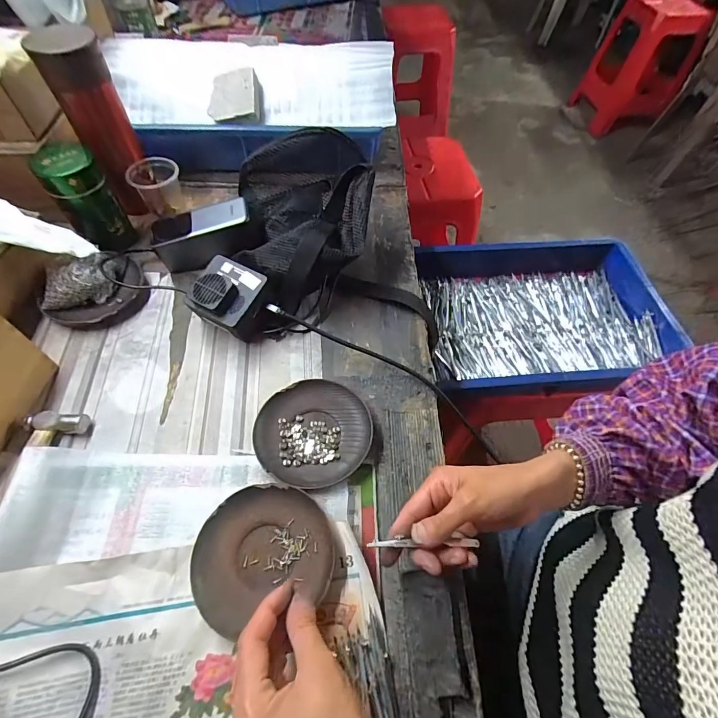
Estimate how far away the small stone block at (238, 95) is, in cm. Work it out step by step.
Edges: (238, 68), (238, 121)
Actual span ≈ 7.8 cm
Span in pixels = 121 - 68 = 53 px
Focal length ≈ 380 px
Distance from the camera = focal length * actual span / span in pixels = 380 * 7.8 / 53 = 55.9 cm
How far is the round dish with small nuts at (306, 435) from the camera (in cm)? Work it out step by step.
Edges: (252, 434), (373, 434)
Actual span ≈ 12.6 cm
Span in pixels = 373 - 252 = 121 px
Distance from the camera = focal length * actual span / span in pixels = 380 * 12.6 / 121 = 39.6 cm
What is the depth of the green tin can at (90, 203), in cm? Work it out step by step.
Edges: (47, 145), (124, 250)
Actual span ≈ 16.6 cm
Span in pixels = sqrt((124 - 47)^2 + (250 - 145)^2) = 130 px
Distance from the camera = focal length * actual span / span in pixels = 380 * 16.6 / 130 = 48.5 cm
